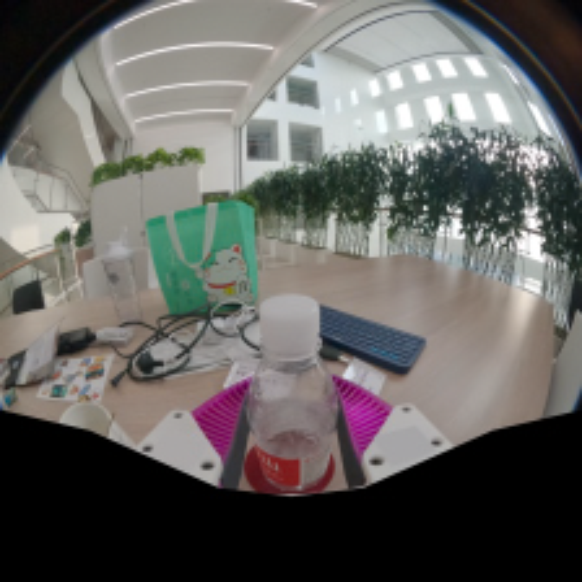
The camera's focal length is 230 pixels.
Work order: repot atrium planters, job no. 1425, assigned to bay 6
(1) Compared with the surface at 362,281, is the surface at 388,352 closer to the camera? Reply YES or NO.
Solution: YES
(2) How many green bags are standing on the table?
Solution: Just one
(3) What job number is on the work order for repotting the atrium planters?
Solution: 1425
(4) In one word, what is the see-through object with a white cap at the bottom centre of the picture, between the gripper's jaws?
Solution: Bottle
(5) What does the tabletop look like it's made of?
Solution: Wood or wood laminate
